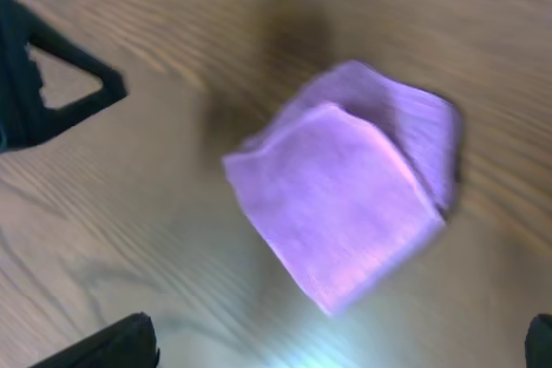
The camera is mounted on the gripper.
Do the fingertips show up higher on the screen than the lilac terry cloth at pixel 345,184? No.
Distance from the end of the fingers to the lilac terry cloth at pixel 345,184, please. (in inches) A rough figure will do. 8 inches.
